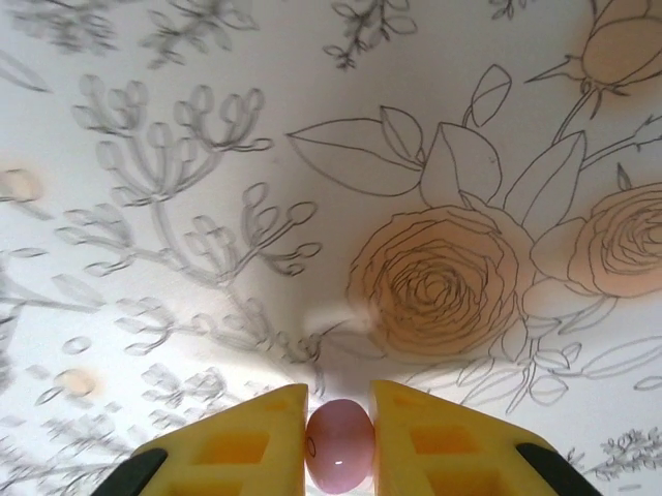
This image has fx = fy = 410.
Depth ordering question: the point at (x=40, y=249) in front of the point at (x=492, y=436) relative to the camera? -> No.
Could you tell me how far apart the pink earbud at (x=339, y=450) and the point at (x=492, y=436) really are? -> 3.2 centimetres.
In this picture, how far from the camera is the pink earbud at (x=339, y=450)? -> 8.3 centimetres.
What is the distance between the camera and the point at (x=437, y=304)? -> 9.0 centimetres.
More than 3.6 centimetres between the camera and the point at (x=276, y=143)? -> Yes.
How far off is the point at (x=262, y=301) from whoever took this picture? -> 9.1 centimetres.
